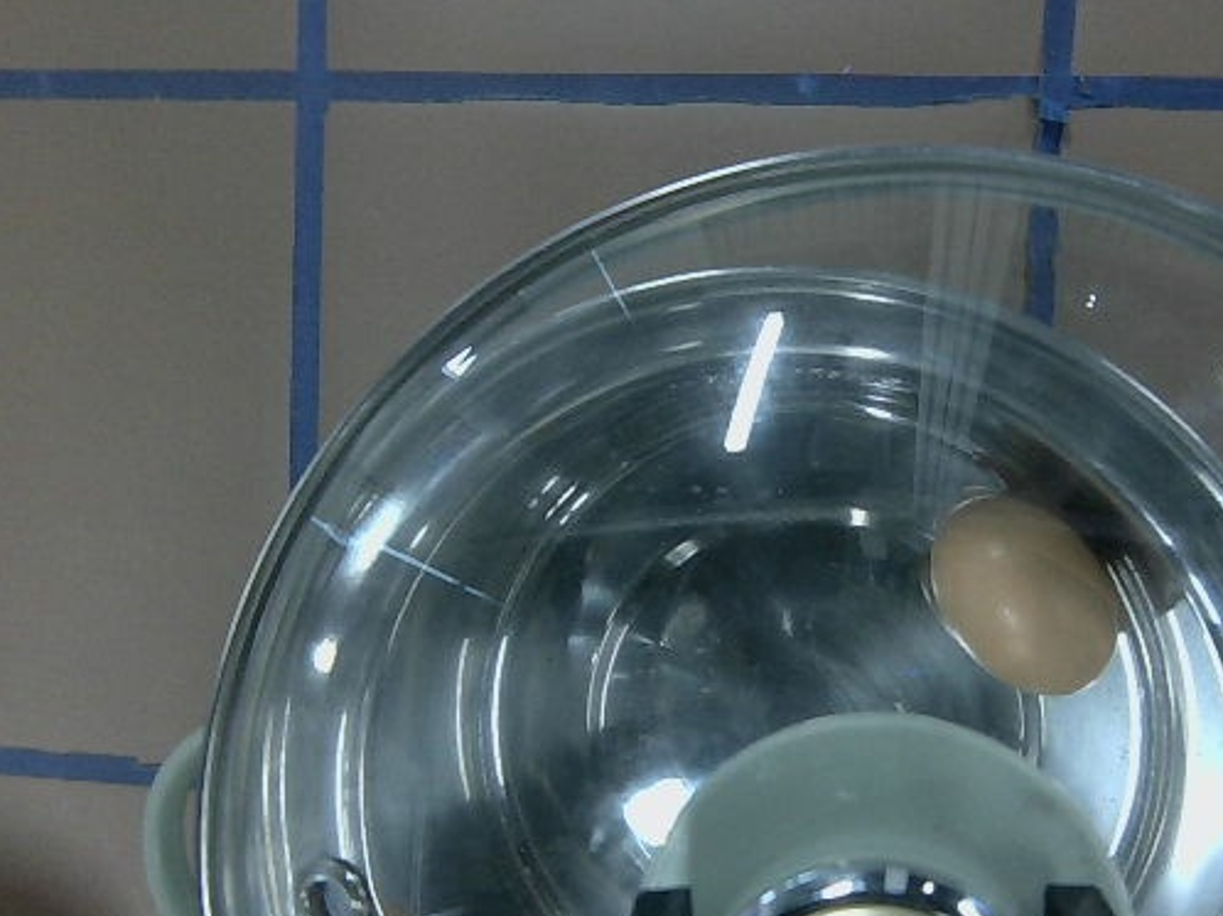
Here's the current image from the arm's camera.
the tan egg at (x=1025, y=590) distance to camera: 29.5 centimeters
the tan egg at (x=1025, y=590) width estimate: 5.5 centimeters
